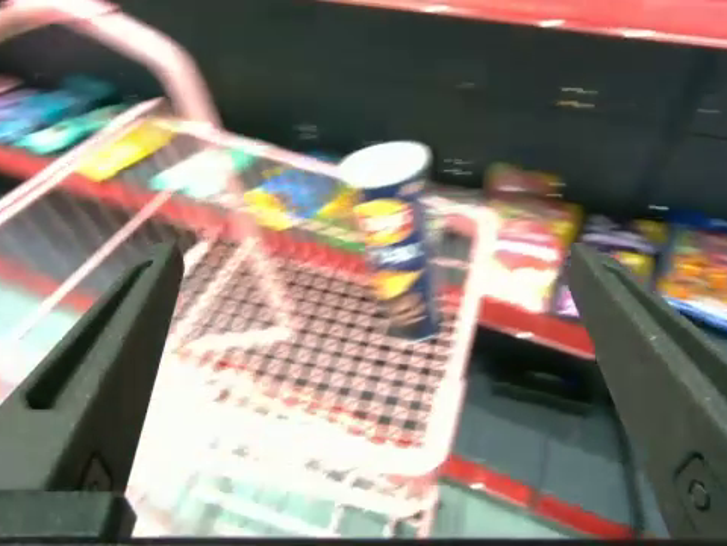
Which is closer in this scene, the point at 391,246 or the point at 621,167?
the point at 391,246

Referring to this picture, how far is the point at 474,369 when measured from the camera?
1108 mm

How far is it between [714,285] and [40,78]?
1551mm

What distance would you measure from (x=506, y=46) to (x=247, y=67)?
1.668ft

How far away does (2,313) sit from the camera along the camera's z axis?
1.345 m

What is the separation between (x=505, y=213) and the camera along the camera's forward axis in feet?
2.685

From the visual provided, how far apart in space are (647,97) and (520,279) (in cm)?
33.3

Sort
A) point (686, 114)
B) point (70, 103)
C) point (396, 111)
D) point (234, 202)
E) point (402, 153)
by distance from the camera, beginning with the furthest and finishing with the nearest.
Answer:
point (70, 103) → point (396, 111) → point (686, 114) → point (234, 202) → point (402, 153)

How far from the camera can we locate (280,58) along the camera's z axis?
0.954m

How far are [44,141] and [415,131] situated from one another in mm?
797

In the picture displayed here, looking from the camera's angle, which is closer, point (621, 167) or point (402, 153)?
point (402, 153)

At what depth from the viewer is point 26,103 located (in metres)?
1.168

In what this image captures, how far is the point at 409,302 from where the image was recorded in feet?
1.664

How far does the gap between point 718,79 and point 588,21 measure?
0.388 meters

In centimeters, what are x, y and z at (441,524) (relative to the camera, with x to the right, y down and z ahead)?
(15.6, 50.2, 98.1)

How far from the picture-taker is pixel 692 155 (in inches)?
30.76

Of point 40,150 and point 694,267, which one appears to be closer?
point 694,267

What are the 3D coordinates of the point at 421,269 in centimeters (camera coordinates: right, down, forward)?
(5.7, -0.3, 48.3)

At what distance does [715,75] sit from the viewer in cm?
70.8

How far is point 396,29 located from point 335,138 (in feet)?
0.825

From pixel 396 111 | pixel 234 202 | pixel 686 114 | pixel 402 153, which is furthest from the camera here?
pixel 396 111

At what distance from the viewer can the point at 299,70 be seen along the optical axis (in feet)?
3.133

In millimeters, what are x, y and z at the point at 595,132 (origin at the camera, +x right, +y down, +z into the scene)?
(374, -225, 815)
